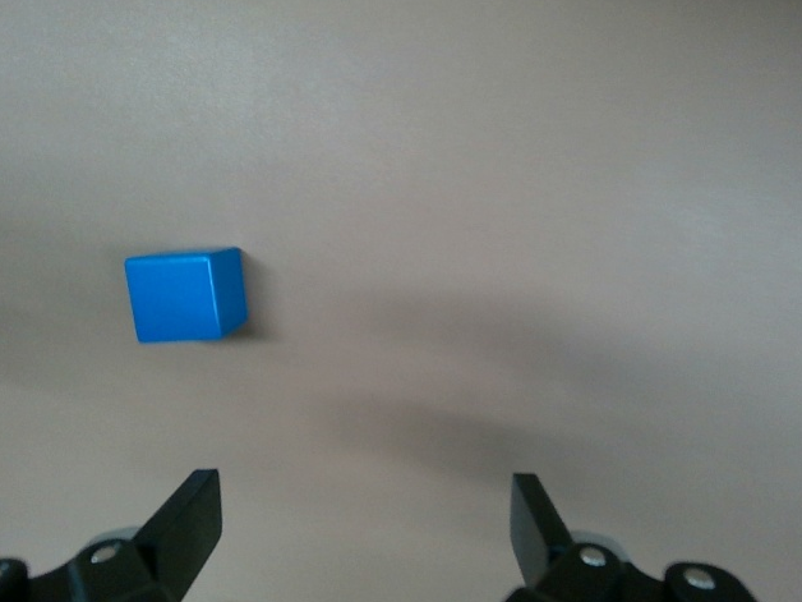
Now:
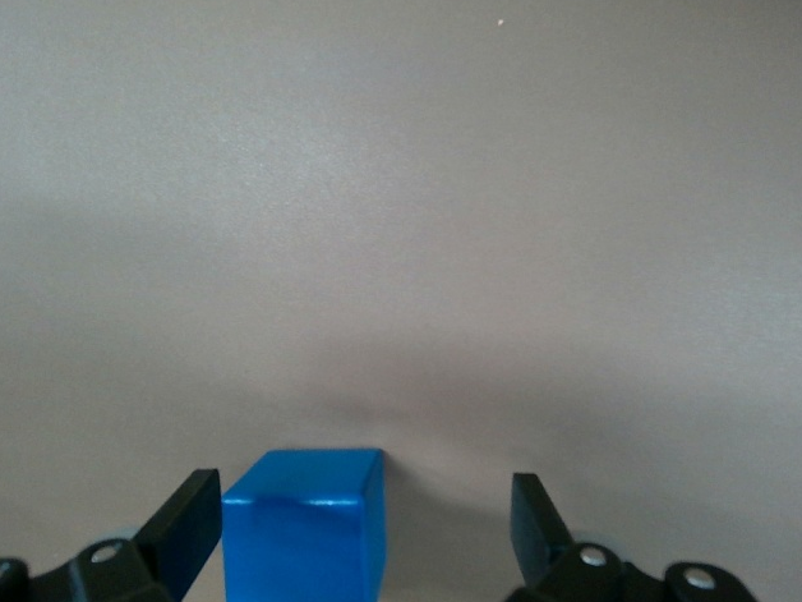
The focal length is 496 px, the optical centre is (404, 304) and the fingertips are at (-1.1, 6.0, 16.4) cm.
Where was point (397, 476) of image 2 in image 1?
[256, 270]
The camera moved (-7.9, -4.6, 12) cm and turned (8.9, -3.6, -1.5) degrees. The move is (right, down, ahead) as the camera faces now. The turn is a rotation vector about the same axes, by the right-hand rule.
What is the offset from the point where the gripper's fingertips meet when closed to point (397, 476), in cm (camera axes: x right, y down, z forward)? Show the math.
Match in image 1: (256, 270)
Lens distortion: small
Corrected for the turn = (256, 270) rotated by (-8.9, 3.6, 1.5) degrees = (289, 344)
Disparity in y = 344 - 476 = -132 px
Pixels from centre = 344 - 304 = 40 px
Depth = (focal length * move down - pixels from centre * move ahead) / disparity = (496 * (-4.6) - 40 * 12) / (-132) = (-2281.6 - 480) / (-132) = -2761.6 / (-132) = 20.9 cm
Right of the camera = (x - centre x) * depth / focal length = (397 - 404) * 20.9 / 496 = -0.3 cm
Down from the camera = (y - centre y) * depth / focal length = (476 - 304) * 20.9 / 496 = 7.2 cm
From the fingertips = (right, down, depth) - fingertips = (-0.3, 7.2, 20.9) - (-1.1, 6.0, 16.4) = (0.8, 1.2, 4.5) cm
If I closed now, would that point be between the fingertips? no
